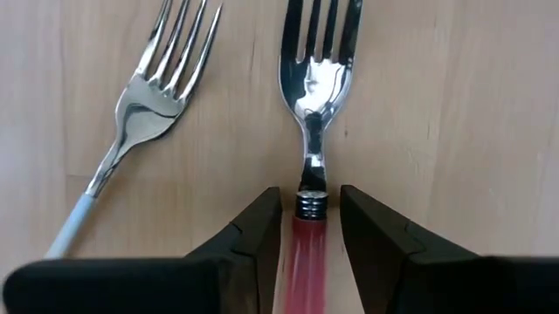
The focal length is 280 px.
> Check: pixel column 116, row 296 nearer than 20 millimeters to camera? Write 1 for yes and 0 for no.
0
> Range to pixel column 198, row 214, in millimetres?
That's 105 millimeters.
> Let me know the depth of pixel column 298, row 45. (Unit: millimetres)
The depth is 99 millimeters.
